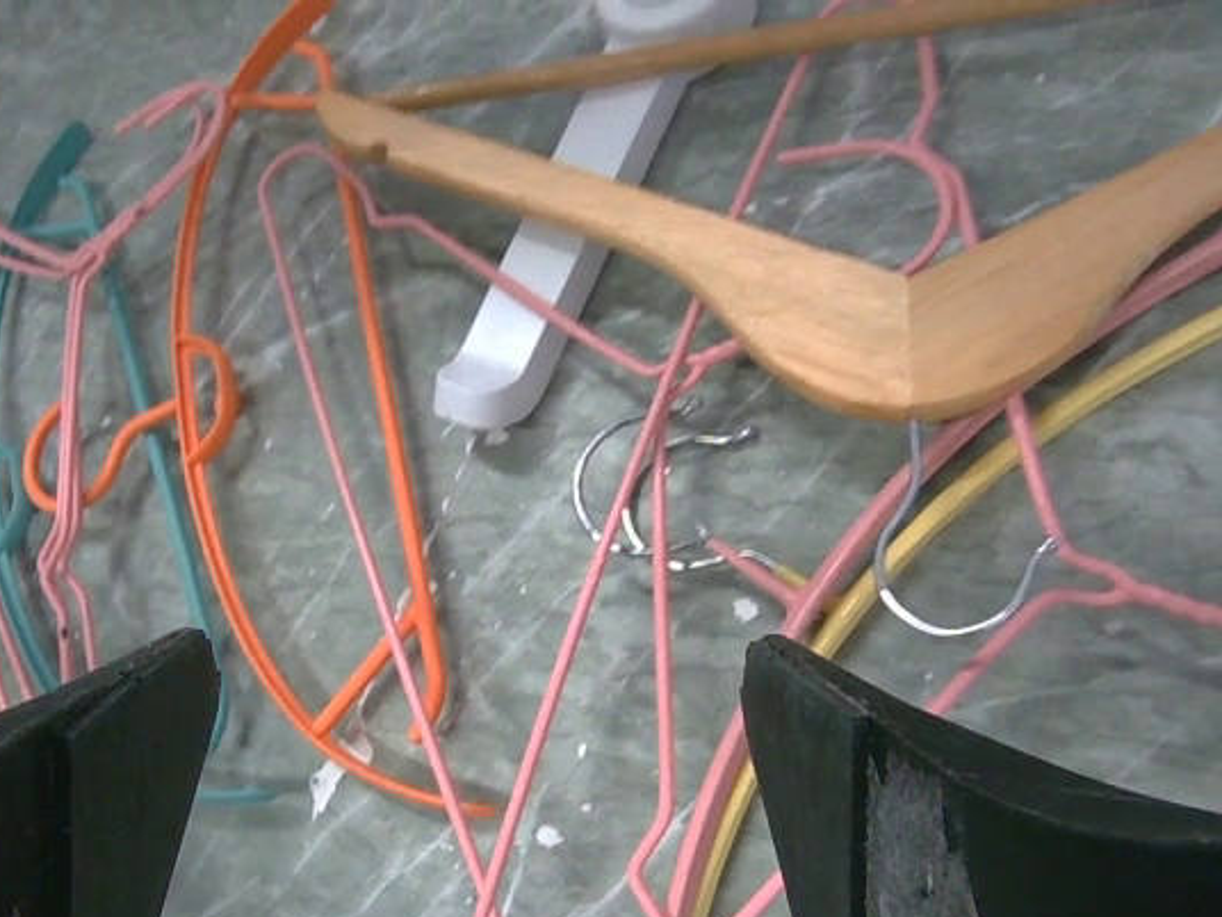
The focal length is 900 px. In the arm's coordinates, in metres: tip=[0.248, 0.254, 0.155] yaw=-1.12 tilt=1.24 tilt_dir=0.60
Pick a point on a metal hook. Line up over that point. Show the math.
Metal hook: at (983, 626)
Spot straight below the gripper: (697, 734)
Error right in the picture ~ 0.083 m
Error up in the picture ~ 0.025 m
Picture right, in the arm's axes = (cos(yaw), sin(yaw)) = (cos(-1.12), sin(-1.12)) = (0.436, -0.900)
Picture up, in the arm's axes = (-sin(yaw), cos(yaw)) = (0.900, 0.436)
Move = error right * picture right + error up * picture up = 0.083 * (0.436, -0.900) + 0.025 * (0.900, 0.436) = (0.059, -0.064) m
Target = tip + move = (0.248, 0.254) + (0.059, -0.064) = (0.307, 0.190) m
Length of the move = sqrt(0.059**2 + (-0.064)**2) = 0.087 m
Lined up to begin with (within 0.02 m)? 0.087 >= 0.02, so no
